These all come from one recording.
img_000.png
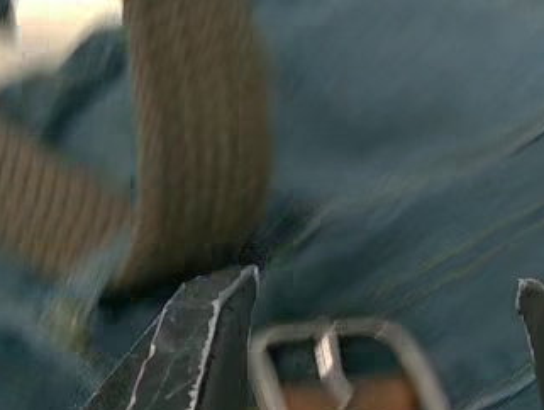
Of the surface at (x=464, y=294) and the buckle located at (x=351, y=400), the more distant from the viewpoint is the surface at (x=464, y=294).
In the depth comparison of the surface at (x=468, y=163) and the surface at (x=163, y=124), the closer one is the surface at (x=163, y=124).
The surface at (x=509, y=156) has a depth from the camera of 0.230 m.
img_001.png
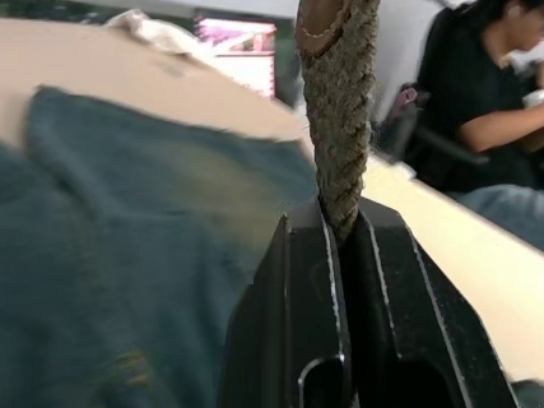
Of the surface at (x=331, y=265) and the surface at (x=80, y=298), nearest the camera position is the surface at (x=331, y=265).
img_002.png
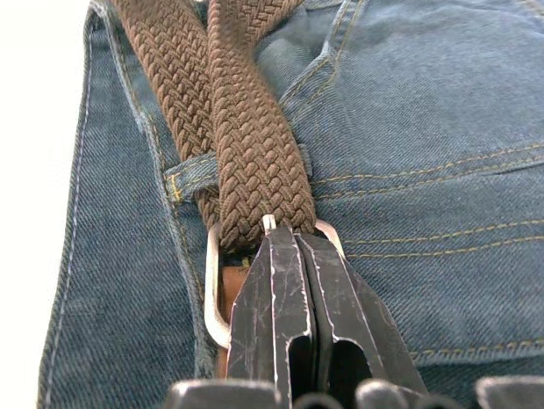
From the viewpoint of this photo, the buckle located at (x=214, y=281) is 0.092 m away.
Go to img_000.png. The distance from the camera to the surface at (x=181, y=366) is 0.070 m.
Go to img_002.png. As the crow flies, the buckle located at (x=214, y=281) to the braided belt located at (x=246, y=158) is 0.039 m.
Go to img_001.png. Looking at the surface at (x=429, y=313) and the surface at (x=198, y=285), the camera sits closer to the surface at (x=429, y=313).
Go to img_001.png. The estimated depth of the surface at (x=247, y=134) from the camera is 0.544 m.
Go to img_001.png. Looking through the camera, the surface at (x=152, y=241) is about 0.303 m away.
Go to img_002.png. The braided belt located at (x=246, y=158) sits 0.109 m from the camera.
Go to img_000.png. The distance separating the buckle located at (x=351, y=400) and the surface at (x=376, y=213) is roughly 0.073 m.
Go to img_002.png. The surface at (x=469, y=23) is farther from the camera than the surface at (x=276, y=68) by 0.026 m.
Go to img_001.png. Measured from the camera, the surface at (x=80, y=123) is 0.389 m away.
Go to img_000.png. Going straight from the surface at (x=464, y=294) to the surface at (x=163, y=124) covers 0.101 m.
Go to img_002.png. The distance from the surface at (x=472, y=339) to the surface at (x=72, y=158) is 0.157 m.
